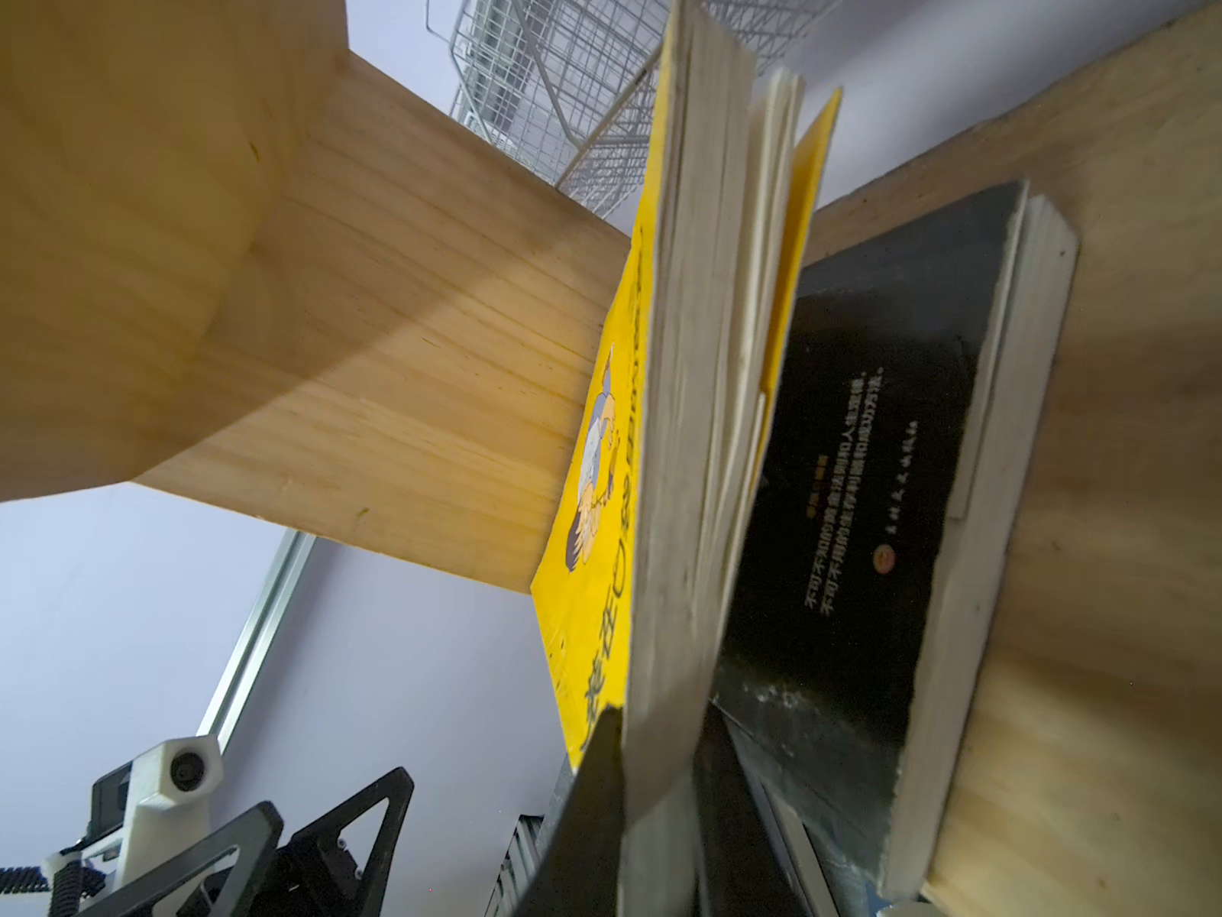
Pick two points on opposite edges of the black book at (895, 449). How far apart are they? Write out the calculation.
True size ~ 14.7 cm
Edges: (807, 824), (954, 203)
Size in the image = sqrt((954 - 807)**2 + (824 - 203)**2) = 638 px
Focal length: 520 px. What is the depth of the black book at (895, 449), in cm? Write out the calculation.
Distance from the camera = focal length * true size / size in the image = 520 * 14.7 / 638 = 12.0 cm
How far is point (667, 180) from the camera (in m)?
0.074
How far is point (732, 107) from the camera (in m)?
0.077
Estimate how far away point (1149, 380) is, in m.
0.105
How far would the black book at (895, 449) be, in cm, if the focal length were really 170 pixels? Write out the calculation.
Distance from the camera = focal length * true size / size in the image = 170 * 14.7 / 638 = 3.9 cm
